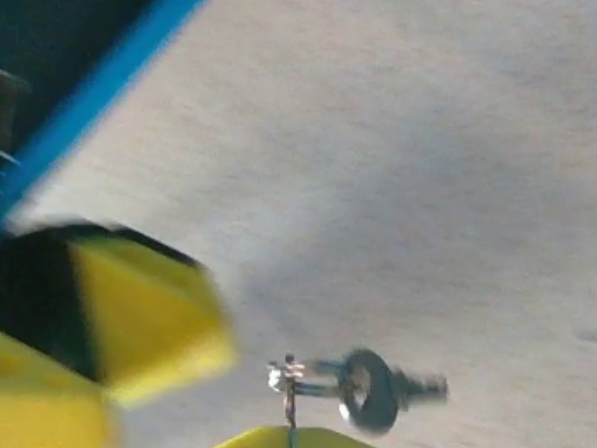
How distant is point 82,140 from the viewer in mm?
642

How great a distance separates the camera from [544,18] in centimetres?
42.0

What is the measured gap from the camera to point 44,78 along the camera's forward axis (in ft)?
2.193

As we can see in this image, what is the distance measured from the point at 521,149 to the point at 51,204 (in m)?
0.426

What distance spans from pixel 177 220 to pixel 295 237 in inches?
4.51

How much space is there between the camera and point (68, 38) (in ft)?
2.169

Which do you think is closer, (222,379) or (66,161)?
(222,379)

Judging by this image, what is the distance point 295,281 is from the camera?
1.438 feet

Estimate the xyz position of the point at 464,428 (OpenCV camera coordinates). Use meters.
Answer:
(0.084, 0.103, 0.345)

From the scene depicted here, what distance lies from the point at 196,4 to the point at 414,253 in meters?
0.362

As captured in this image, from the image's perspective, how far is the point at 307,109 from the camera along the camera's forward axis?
496 mm

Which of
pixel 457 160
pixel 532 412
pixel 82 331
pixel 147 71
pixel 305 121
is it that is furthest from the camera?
pixel 147 71

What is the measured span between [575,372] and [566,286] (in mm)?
44

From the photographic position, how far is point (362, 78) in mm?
480

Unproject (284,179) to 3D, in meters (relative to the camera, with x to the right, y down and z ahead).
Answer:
(-0.010, -0.032, 0.479)

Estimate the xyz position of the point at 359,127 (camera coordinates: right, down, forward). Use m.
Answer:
(0.041, -0.066, 0.463)

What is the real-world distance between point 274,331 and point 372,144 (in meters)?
0.138

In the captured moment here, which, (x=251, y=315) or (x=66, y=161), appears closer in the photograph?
(x=251, y=315)

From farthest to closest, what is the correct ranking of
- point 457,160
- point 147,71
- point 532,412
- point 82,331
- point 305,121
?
1. point 147,71
2. point 305,121
3. point 457,160
4. point 532,412
5. point 82,331

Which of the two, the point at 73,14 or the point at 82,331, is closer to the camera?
the point at 82,331

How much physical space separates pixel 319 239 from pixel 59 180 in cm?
30.8

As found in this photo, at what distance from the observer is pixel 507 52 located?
1.393 feet

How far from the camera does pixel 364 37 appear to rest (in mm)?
496
